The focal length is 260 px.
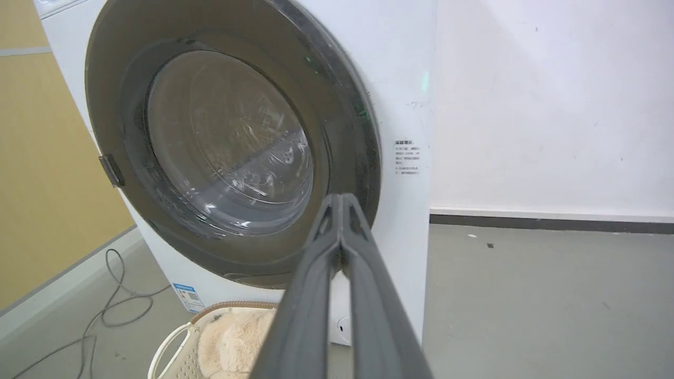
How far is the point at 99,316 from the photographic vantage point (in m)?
0.765

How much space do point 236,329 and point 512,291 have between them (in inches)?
26.52

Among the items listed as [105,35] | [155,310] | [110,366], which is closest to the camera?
[105,35]

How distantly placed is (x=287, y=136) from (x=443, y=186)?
64.3cm

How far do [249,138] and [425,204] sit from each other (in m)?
0.300

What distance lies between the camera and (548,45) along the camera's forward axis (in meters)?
0.616

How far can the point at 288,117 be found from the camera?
1.247ft

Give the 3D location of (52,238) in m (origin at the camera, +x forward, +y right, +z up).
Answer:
(0.824, -0.960, -0.173)

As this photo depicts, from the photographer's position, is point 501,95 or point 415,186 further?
point 501,95

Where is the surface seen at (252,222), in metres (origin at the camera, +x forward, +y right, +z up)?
(0.492, -0.160, -0.066)

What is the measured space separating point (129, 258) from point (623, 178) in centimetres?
173.6

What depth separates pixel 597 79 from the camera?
2.040 feet

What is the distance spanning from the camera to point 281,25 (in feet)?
0.856

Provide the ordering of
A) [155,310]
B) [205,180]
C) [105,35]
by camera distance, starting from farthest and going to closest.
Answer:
1. [155,310]
2. [205,180]
3. [105,35]

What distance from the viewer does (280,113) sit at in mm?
384

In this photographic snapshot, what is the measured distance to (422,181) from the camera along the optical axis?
1.093 feet

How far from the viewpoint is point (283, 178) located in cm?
44.7

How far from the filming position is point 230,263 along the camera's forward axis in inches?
18.99

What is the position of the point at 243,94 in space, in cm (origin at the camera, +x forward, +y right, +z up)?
(39.3, -14.2, 14.3)

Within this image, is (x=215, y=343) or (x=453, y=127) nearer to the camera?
(x=215, y=343)

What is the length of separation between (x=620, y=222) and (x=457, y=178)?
20.34 inches

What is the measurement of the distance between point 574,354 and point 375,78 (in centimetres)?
68.9
